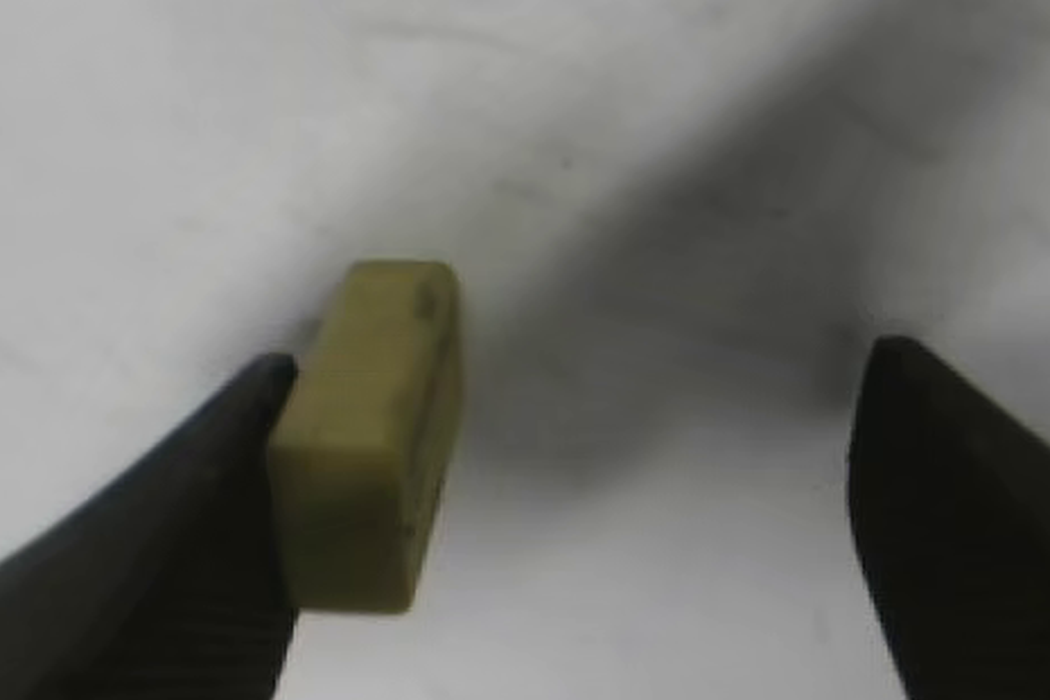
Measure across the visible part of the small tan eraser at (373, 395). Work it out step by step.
True span ≈ 3.7 cm
Edges: (318, 610), (409, 260)
Span in pixels = √((409 - 318)² + (610 - 260)²) = 362 px
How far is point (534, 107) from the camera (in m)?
0.115
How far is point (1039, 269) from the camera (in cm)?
12.0
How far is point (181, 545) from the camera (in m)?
0.085
